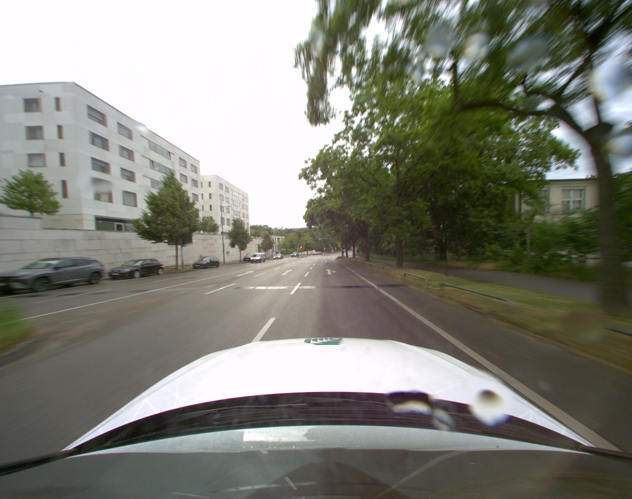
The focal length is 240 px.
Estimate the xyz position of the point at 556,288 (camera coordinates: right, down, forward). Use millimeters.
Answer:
(7615, 1278, 7638)

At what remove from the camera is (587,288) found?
727 centimetres

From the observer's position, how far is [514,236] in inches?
533

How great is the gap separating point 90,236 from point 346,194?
2424 cm

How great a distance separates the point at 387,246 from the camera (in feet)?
116

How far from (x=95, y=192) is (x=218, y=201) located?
32484 mm

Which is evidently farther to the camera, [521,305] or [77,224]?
[77,224]

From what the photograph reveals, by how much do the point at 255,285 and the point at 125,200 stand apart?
31944 millimetres

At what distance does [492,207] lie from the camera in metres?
15.4

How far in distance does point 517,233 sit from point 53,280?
25152 mm

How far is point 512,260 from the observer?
12295 mm

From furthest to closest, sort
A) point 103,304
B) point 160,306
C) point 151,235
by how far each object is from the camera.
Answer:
point 151,235
point 103,304
point 160,306

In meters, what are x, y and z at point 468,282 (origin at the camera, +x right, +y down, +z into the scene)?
(6.17, 1.43, 9.90)

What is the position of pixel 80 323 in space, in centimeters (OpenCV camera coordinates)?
(-556, 173, 548)

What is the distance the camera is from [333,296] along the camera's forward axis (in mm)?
8056

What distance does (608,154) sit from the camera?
4.10 metres

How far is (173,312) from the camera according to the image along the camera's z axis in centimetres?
628

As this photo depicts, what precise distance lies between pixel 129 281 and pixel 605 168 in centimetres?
2283

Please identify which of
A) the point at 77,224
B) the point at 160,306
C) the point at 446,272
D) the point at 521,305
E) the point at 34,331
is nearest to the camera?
the point at 34,331

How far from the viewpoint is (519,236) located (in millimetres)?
13586

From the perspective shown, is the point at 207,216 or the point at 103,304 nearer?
the point at 103,304

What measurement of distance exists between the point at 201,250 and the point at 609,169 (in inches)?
1795

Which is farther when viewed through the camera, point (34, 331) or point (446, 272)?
point (446, 272)
